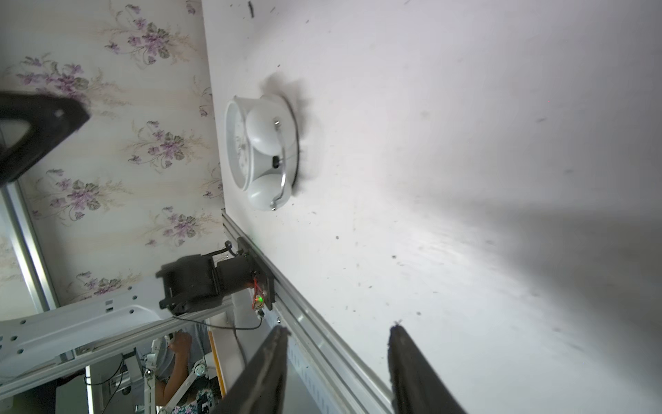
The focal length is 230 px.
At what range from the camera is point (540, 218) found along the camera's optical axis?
0.10 m

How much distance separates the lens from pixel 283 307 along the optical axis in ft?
1.24

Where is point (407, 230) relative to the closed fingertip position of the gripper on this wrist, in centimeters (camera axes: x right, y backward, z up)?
(5.0, -6.1, 3.5)

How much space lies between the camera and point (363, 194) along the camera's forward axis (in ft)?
0.61

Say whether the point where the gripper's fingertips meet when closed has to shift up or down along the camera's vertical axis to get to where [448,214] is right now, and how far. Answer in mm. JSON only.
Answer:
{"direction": "up", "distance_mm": 46}

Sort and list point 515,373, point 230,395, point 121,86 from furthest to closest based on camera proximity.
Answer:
point 121,86
point 515,373
point 230,395

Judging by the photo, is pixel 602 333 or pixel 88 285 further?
pixel 88 285

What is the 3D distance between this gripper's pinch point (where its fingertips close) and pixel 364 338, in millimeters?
136

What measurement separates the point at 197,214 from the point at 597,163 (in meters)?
0.77

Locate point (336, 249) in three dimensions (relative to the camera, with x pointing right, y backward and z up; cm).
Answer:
(0.4, -22.8, -4.0)

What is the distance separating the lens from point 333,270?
23.8 cm

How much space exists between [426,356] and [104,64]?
0.78m

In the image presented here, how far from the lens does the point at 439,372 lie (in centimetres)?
15.1

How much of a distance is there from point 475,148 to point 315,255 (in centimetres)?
19.2

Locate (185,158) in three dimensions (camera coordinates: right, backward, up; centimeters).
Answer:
(-40.3, -63.4, 12.0)

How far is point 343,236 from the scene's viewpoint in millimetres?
215

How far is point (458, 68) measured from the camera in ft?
0.38

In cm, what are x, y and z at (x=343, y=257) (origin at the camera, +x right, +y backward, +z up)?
(1.0, -22.0, -4.6)

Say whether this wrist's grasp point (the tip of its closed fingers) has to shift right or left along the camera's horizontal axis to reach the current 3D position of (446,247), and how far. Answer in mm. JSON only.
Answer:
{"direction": "right", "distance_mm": 66}

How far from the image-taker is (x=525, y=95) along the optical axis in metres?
0.10

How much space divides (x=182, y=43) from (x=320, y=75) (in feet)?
1.96

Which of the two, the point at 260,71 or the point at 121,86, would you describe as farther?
the point at 121,86

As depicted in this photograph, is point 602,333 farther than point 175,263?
No

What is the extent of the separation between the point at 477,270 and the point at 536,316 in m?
0.03

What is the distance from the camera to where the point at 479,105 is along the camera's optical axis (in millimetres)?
111

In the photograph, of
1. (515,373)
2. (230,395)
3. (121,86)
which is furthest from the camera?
(121,86)

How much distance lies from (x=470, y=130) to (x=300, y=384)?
0.39 metres
